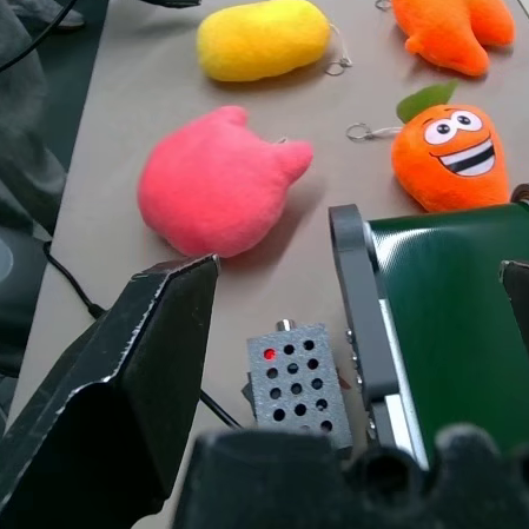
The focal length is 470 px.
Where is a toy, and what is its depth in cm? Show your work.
Pixel: (215, 182)
Endpoints: (178, 250), (246, 130)
Span in pixels = √((246 - 178)² + (250 - 130)²) = 138 px
Physical span ≈ 8.3 cm
Distance from the camera = focal length · physical span / span in pixels = 470 · 8.3 / 138 = 28.3 cm
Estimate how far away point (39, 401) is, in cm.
5.5
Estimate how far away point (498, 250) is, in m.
0.21
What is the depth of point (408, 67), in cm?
38.1
